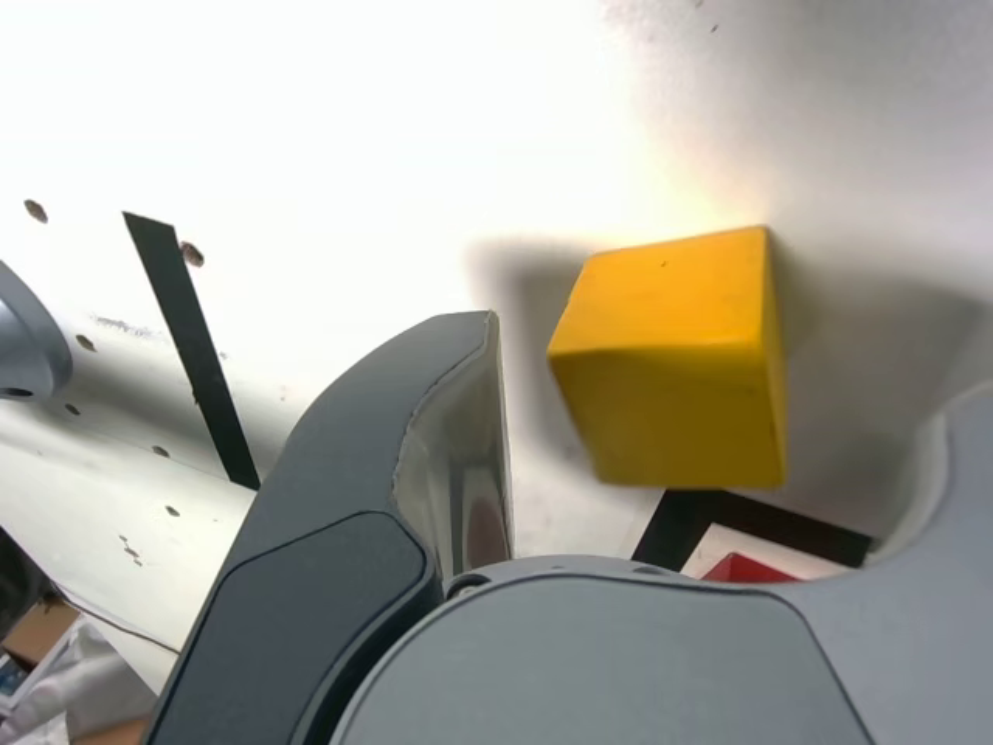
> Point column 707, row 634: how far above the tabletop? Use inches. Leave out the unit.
4.0
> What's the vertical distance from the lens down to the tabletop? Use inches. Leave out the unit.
5.1
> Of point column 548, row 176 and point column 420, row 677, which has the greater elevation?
point column 420, row 677
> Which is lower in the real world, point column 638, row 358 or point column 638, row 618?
point column 638, row 358
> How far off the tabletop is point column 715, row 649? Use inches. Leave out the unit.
4.0
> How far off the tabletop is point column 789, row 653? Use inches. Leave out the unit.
3.9
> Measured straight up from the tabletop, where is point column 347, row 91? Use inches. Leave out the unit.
0.0
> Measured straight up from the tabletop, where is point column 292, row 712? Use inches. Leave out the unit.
4.6
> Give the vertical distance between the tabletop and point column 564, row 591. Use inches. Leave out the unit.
3.9
